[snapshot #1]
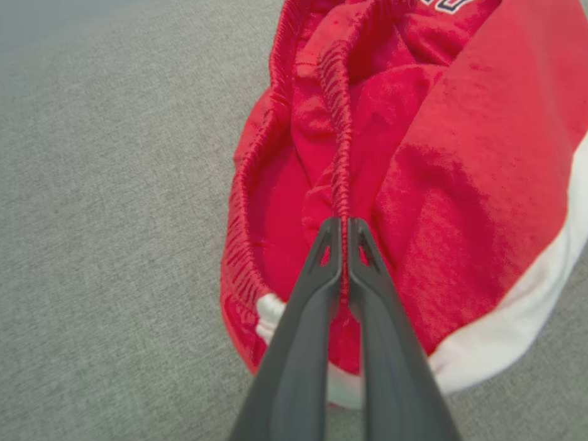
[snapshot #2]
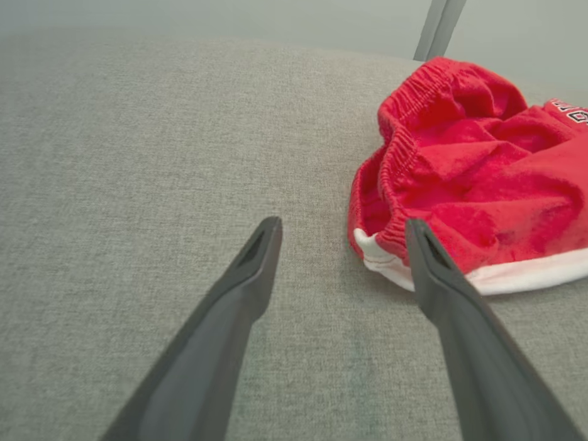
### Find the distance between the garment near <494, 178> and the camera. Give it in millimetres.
166

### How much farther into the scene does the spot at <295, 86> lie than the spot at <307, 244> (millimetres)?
108

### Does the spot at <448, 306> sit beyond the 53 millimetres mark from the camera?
yes

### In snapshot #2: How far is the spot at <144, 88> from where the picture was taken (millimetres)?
255

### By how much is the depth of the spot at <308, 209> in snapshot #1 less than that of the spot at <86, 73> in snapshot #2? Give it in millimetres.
133

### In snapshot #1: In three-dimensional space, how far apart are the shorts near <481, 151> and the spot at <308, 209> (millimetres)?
72

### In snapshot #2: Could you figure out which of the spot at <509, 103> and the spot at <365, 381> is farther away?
spot at <509, 103>

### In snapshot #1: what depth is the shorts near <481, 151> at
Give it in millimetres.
98

